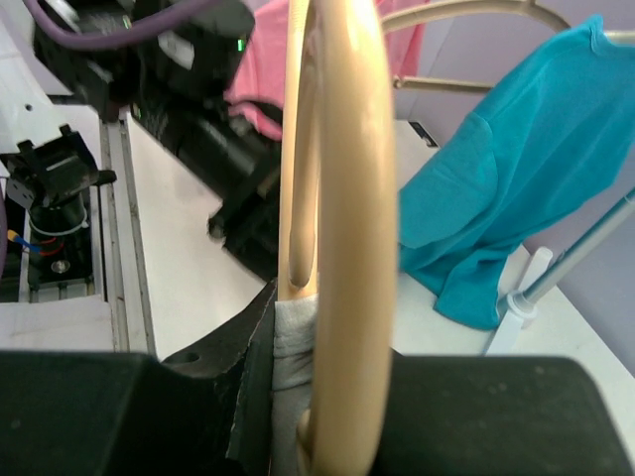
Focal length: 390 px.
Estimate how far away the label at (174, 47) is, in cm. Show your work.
Physical span ≈ 2.5 cm
Edges: (159, 37), (194, 60)
Apparent span = sqrt((194 - 159)^2 + (60 - 37)^2) = 42 px
Depth = focal length * physical span / apparent span = 390 * 2.5 / 42 = 23.2 cm
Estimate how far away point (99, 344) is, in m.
0.442
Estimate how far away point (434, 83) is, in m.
0.456
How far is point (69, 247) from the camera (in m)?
0.504
